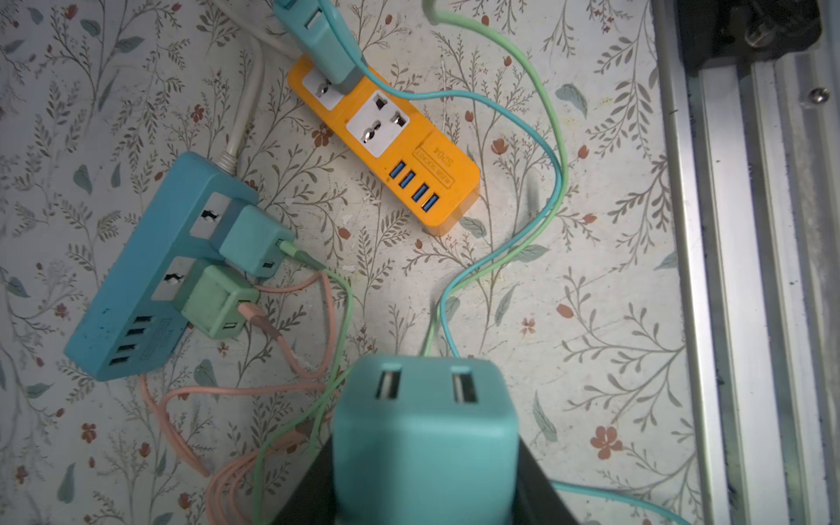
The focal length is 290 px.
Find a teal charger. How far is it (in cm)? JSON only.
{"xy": [423, 422], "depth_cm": 6.4}
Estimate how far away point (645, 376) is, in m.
0.186
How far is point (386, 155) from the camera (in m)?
0.197
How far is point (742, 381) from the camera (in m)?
0.178
